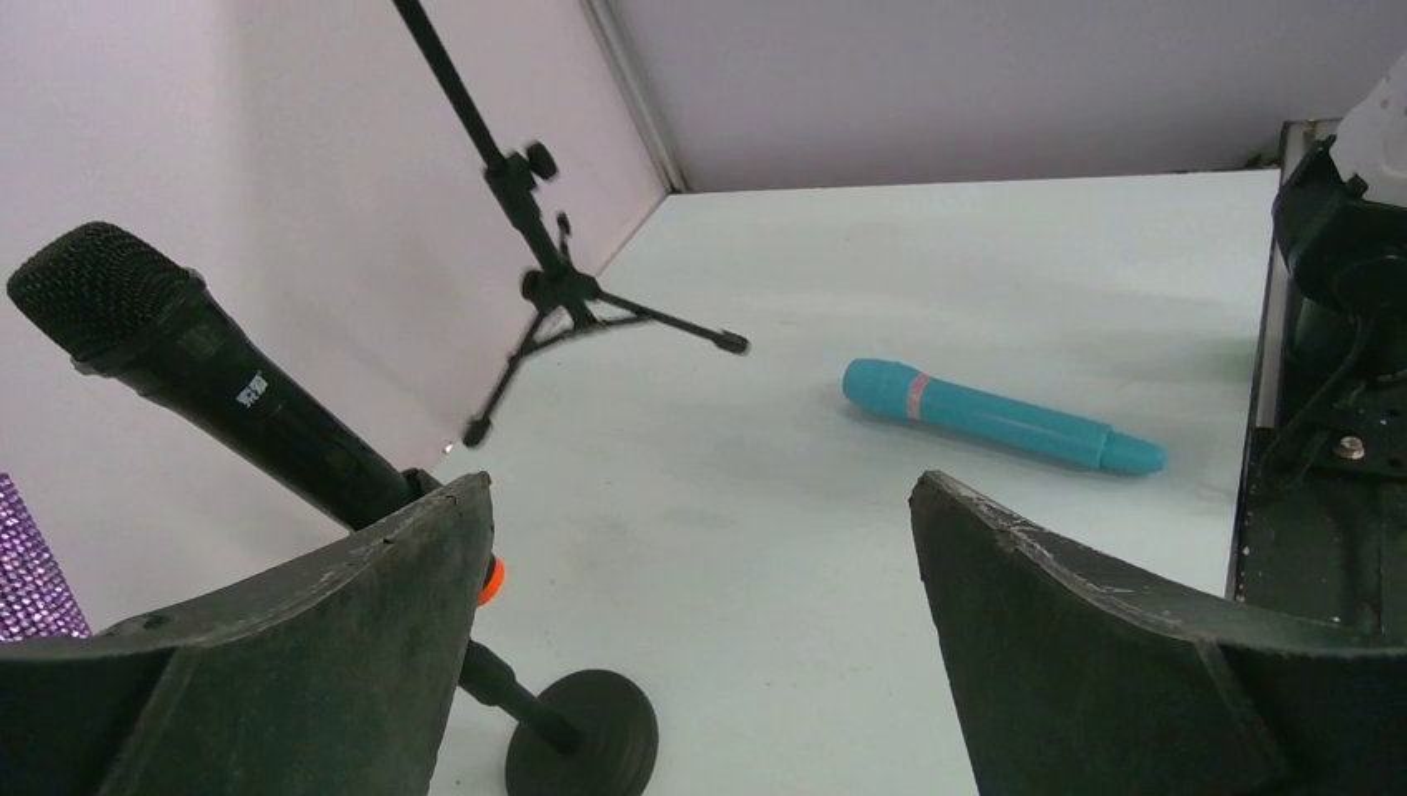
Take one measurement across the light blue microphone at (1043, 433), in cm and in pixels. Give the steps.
Physical size ≈ 23.4 cm
Edge pixels: (845, 375), (1162, 468)
Size in the image = √((1162 − 845)² + (468 − 375)²) = 330 px
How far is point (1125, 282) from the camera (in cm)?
60.5
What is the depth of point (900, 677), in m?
0.446
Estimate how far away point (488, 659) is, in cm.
39.8
